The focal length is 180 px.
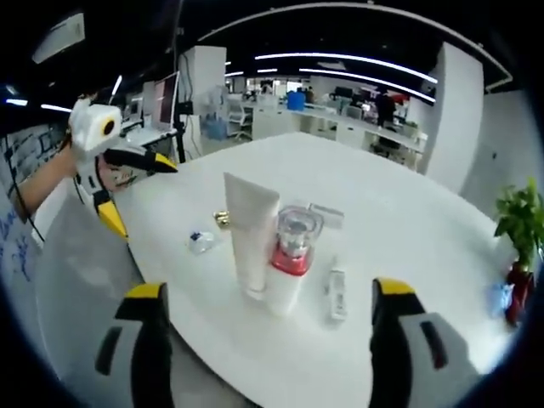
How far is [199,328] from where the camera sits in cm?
19.0

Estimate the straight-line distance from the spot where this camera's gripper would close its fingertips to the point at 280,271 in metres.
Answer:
0.029

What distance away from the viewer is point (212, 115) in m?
3.677

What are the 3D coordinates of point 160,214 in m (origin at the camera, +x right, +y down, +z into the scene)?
(-0.277, 0.029, 0.389)

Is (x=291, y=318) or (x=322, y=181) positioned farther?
(x=322, y=181)

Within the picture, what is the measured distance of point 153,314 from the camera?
0.062 m

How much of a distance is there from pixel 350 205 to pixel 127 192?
2.337 ft

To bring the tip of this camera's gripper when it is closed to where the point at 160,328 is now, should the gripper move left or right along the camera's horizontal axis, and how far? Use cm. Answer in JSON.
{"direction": "left", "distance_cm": 6.4}

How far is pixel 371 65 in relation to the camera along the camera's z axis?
11.085 ft

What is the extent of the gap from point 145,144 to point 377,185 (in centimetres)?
87.6

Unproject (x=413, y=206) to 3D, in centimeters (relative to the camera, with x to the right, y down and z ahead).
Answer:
(49.4, 1.4, 47.0)

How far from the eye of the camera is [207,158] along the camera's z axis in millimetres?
696

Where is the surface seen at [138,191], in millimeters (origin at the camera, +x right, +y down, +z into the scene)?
(-435, -38, 471)

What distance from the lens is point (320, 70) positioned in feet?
13.716

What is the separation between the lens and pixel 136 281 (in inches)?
9.16

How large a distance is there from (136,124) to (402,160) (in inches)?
146.44

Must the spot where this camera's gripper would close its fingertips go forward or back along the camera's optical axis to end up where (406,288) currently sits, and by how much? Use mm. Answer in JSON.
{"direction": "back", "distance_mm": 59}

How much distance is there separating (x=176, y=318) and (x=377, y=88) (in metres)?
5.948

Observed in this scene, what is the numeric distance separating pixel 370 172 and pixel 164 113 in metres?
0.917

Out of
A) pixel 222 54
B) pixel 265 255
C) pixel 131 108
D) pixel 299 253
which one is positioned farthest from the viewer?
pixel 222 54

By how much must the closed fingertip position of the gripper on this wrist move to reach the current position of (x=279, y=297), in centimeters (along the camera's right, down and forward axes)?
(-0.1, 5.3, 5.7)

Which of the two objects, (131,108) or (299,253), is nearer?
(299,253)

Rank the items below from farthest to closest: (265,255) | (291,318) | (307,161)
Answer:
1. (307,161)
2. (291,318)
3. (265,255)

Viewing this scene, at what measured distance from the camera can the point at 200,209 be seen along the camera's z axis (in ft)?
1.366

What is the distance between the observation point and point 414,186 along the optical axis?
1.989ft

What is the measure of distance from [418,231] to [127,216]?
0.806 metres
